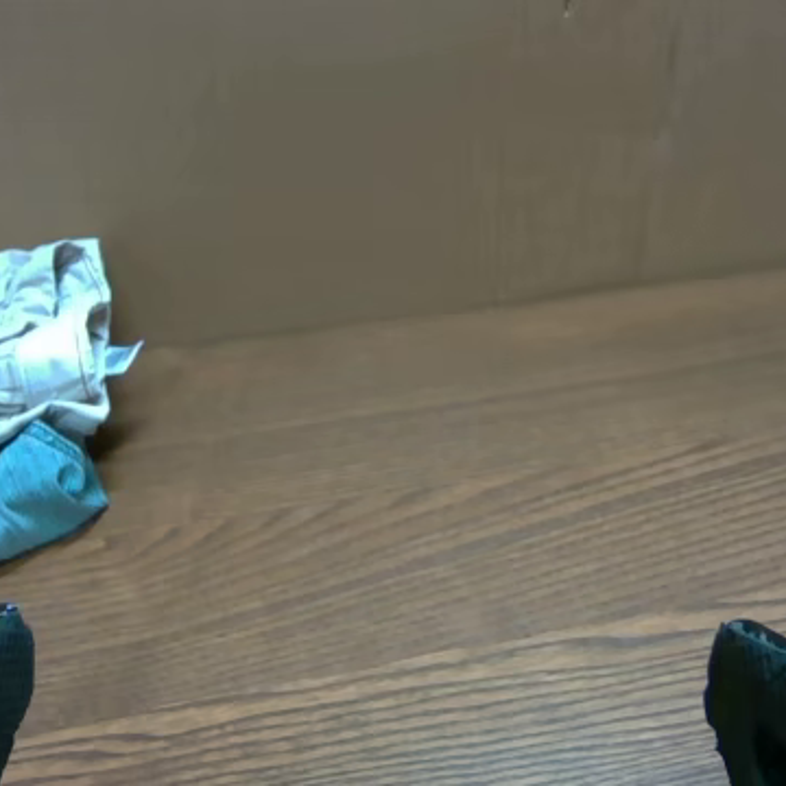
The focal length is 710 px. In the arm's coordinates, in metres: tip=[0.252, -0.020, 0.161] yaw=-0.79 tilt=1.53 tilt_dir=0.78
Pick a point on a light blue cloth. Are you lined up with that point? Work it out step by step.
Light blue cloth: at (20, 494)
Spot straight below the gripper: below the picture
Offset right in the picture ≈ -0.188 m
Offset up in the picture ≈ 0.224 m
Picture right, in the arm's axes = (cos(yaw), sin(yaw)) = (cos(-0.79), sin(-0.79)) = (0.704, -0.710)
Picture up, in the arm's axes = (-sin(yaw), cos(yaw)) = (0.710, 0.704)
Move = offset right × picture right + offset up × picture up = -0.188 × (0.704, -0.710) + 0.224 × (0.710, 0.704) = (0.027, 0.291) m
Target = tip + move = (0.252, -0.020) + (0.027, 0.291) = (0.279, 0.271) m
Distance to move = √(0.027² + 0.291²) = 0.292 m
Lined up (within 0.02 m)? 0.292 ≥ 0.02, so no
